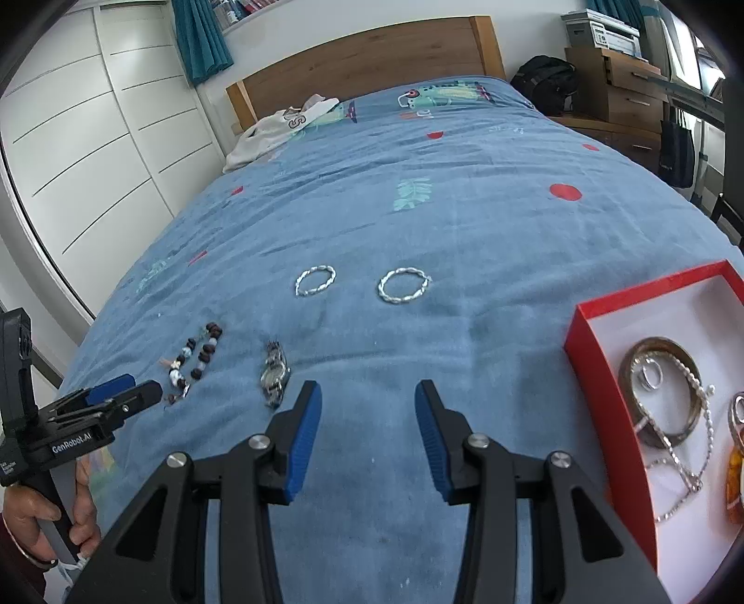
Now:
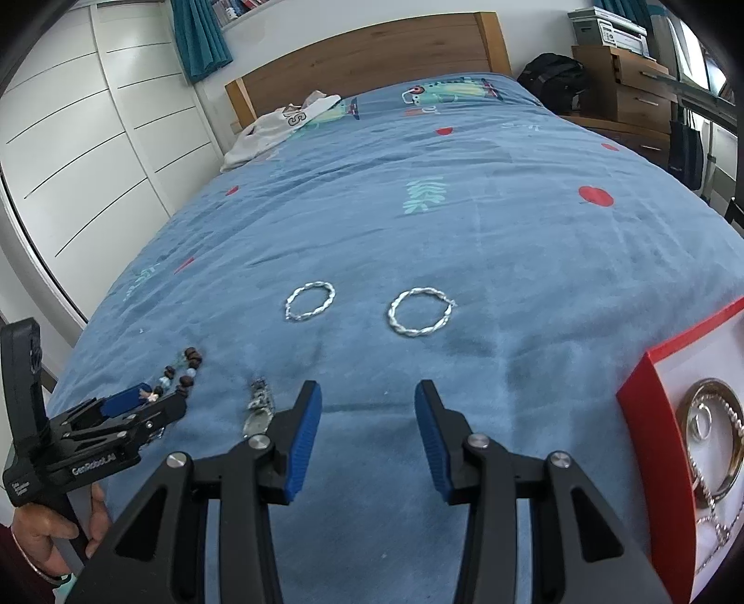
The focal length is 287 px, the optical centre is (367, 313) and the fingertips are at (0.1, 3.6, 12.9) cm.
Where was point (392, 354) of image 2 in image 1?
[380, 316]
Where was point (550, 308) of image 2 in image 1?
[508, 281]
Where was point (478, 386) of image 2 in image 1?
[446, 337]
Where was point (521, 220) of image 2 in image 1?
[492, 214]
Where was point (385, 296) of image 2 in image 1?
[375, 274]
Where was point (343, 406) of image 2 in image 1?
[343, 355]
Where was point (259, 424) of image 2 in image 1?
[274, 375]
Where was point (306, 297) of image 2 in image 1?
[312, 277]
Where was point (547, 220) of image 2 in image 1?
[514, 214]
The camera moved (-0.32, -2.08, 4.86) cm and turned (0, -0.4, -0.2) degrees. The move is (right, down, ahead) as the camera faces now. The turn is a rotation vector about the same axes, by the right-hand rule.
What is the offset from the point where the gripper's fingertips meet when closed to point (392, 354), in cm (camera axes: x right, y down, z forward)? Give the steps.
In image 1: (380, 316)
Lens distortion: small
Without the rotation = (380, 316) rotated by (0, 0.4, 0.2) degrees = (382, 316)
Parallax in y = 316 - 354 = -38 px
Pixels from centre = 316 - 313 = 3 px
Depth = (focal length · move down - pixels from centre · move ahead) / parallax = (287 · (-2.08) - 3 · 4.86) / (-38) = (-596.96 - 14.58) / (-38) = -611.54 / (-38) = 16.1 cm
Right of the camera = (x - centre x) · depth / focal length = (392 - 367) · 16.1 / 287 = 1.4 cm
Down from the camera = (y - centre y) · depth / focal length = (354 - 313) · 16.1 / 287 = 2.3 cm
Offset = (right, down, depth) - fingertips = (1.4, 2.3, 16.1) - (0.1, 3.6, 12.9) = (1.3, -1.3, 3.2) cm
Between the fingers? no
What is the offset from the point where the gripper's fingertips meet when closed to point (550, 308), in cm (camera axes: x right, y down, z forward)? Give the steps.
In image 1: (508, 281)
Lens distortion: too large to triangulate
Depth by eye ≈ 14.8 cm
Right of the camera ≈ 11.1 cm
Down from the camera ≈ -0.3 cm
Offset = (right, down, depth) - fingertips = (11.1, -0.3, 14.8) - (0.1, 3.6, 12.9) = (11.0, -3.9, 1.9) cm
Between the fingers? no
